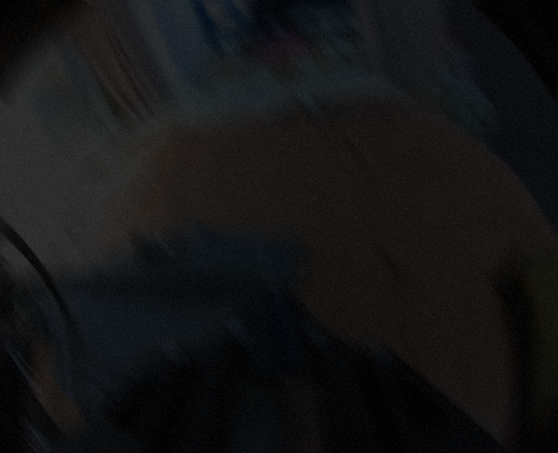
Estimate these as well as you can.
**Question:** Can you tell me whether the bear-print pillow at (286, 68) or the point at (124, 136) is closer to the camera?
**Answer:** the point at (124, 136)

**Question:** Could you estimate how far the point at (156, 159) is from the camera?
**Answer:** about 643 mm

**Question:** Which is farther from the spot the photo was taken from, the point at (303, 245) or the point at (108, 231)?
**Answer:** the point at (108, 231)

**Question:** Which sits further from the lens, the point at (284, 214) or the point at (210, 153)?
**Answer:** the point at (210, 153)

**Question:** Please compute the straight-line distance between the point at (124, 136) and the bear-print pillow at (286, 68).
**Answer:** about 951 mm

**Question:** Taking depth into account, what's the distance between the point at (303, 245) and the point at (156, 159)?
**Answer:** about 618 mm

